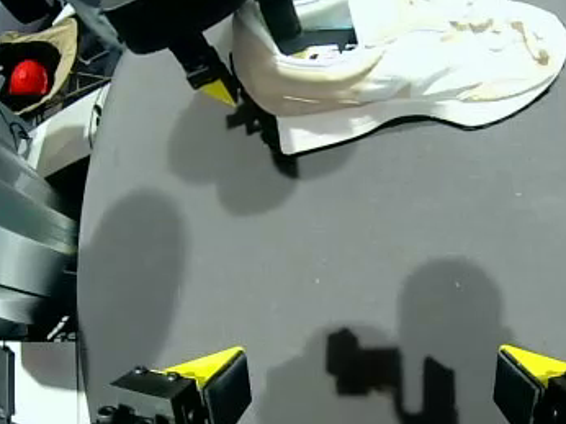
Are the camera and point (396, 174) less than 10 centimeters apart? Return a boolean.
False
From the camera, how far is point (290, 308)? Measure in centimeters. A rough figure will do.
It's 24 centimeters away.
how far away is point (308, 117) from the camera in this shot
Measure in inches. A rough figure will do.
Point (308, 117) sits about 10 inches away.
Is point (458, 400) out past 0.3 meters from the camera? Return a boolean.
False
